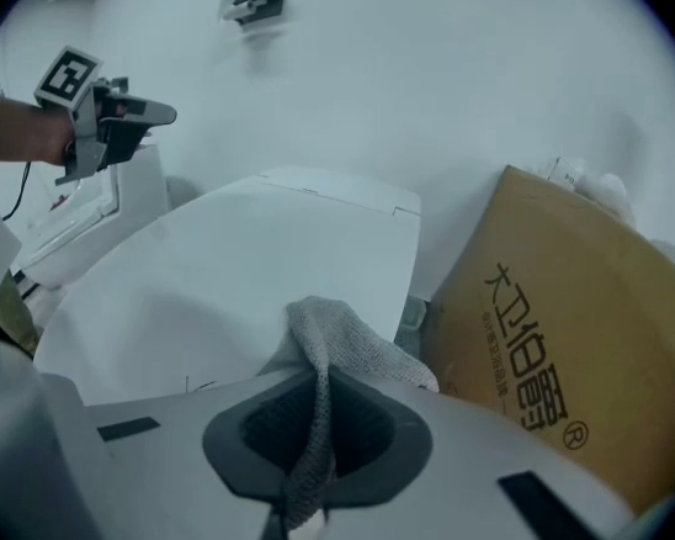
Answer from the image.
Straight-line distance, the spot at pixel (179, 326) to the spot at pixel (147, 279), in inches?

3.6 in

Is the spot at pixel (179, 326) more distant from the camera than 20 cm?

no

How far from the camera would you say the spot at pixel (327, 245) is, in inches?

9.3 in

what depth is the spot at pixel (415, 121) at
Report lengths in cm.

44.0 cm

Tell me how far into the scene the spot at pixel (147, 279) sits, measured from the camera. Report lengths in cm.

15.2 cm

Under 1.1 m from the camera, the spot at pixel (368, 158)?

yes

